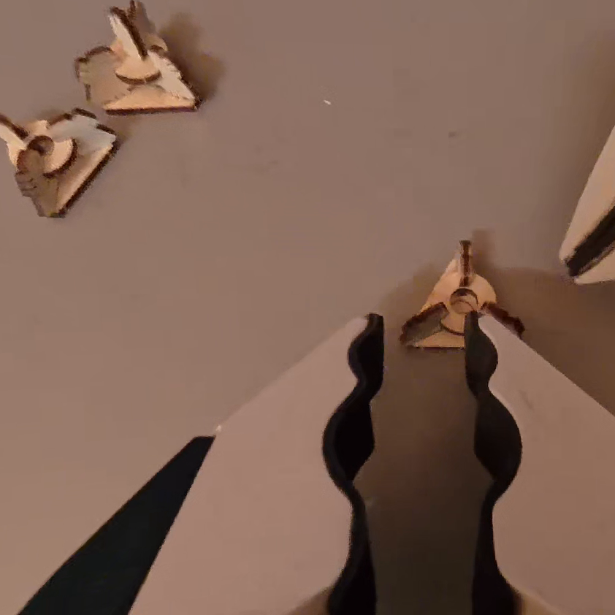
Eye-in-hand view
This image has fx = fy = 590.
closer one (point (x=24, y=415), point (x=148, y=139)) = point (x=24, y=415)
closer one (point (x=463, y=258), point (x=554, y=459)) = point (x=554, y=459)
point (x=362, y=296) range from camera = 17.1 cm
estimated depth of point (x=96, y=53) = 19.2 cm
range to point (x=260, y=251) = 18.1 cm
